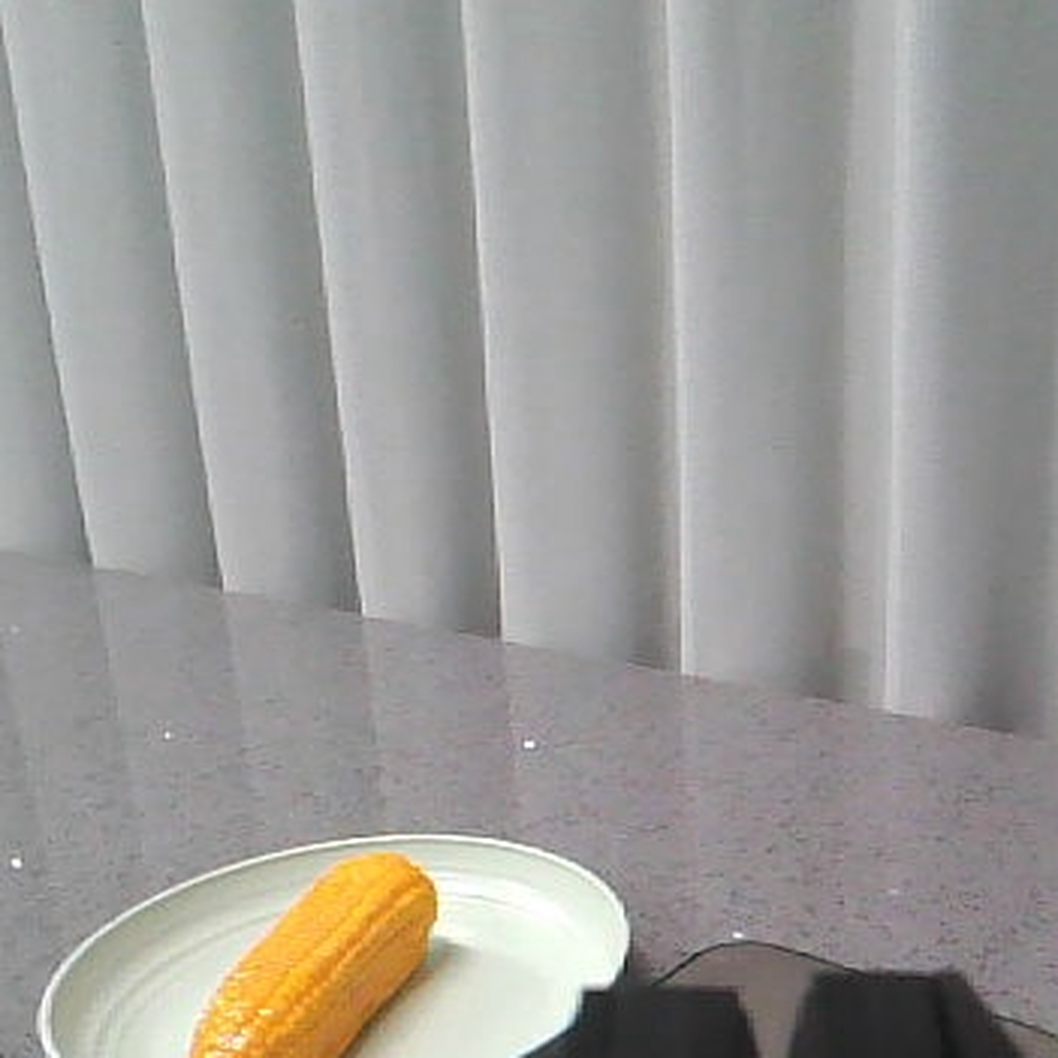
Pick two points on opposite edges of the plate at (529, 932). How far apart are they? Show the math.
True size: about 19.2 cm
Opposite edges: (46, 1053), (628, 937)
Size in the image = sqrt((628 - 46)^2 + (1053 - 937)^2) = 593 px
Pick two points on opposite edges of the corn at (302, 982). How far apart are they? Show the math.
True size: about 4.4 cm
Opposite edges: (261, 943), (357, 1034)
Size in the image = sqrt((357 - 261)^2 + (1034 - 943)^2) = 132 px
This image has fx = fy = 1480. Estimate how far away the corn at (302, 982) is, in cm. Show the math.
Distance = focal length * true size / size in the image = 1480 * 4.4 / 132 = 49.3 cm
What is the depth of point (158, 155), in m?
1.049
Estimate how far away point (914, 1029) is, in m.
0.102
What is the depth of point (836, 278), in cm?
79.1
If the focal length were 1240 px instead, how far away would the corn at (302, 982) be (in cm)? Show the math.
Distance = focal length * true size / size in the image = 1240 * 4.4 / 132 = 41.3 cm
